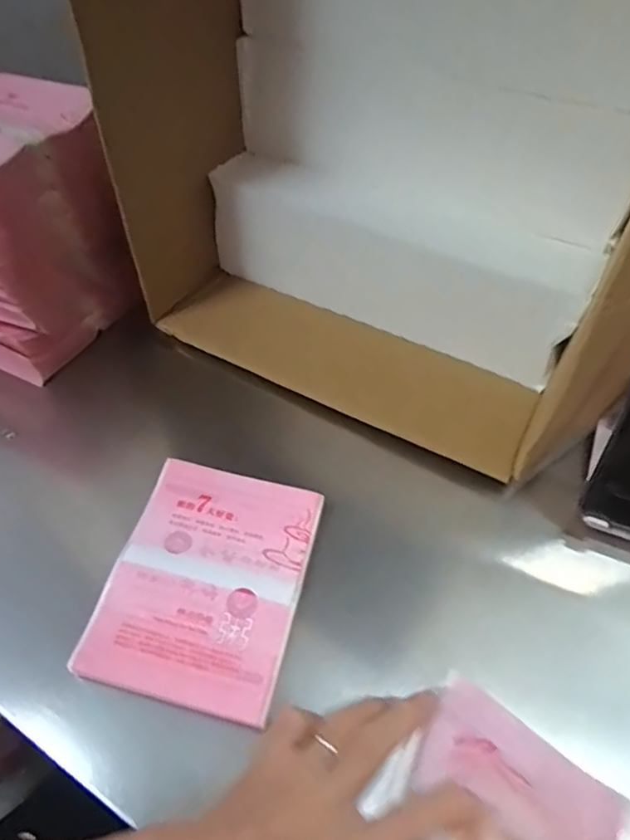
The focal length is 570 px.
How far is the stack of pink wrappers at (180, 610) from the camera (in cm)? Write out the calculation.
Endpoints: (228, 472), (163, 701)
Actual size ≈ 16.2 cm
Apparent size = √((228 - 163)² + (701 - 472)²) = 238 px
Distance from the camera = focal length · actual size / apparent size = 570 · 16.2 / 238 = 38.8 cm
